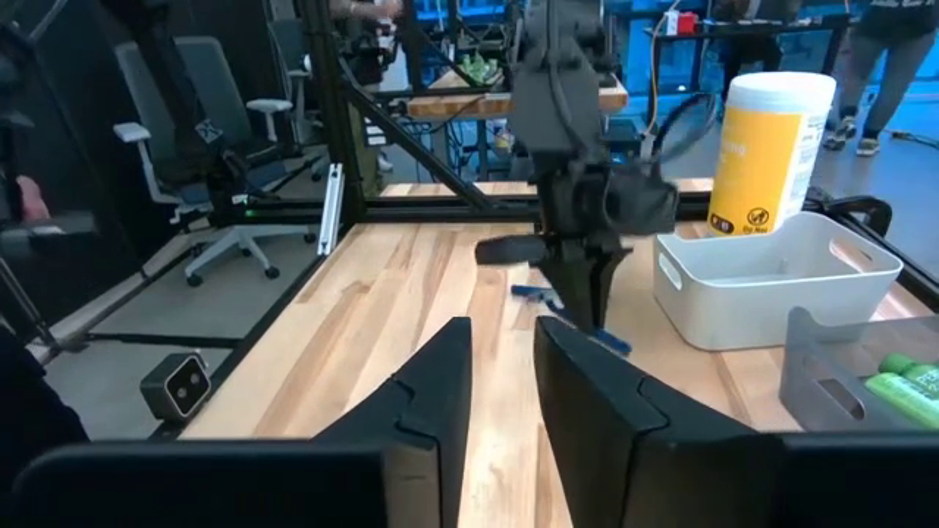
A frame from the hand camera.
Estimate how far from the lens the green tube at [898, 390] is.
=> 0.369 metres
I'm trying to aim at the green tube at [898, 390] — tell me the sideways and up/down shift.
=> 0.325 metres right; 0.168 metres down
